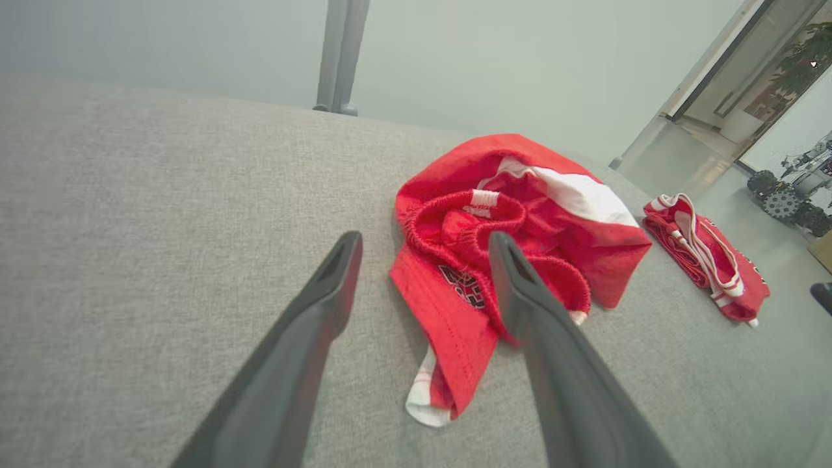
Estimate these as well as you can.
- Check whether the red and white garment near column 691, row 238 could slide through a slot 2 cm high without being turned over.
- Nope
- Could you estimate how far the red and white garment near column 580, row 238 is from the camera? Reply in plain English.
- The distance from the camera to the red and white garment near column 580, row 238 is 22.8 cm.
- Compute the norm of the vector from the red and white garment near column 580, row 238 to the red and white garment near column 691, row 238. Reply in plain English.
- Straight-line distance, the red and white garment near column 580, row 238 to the red and white garment near column 691, row 238: 25.9 cm.
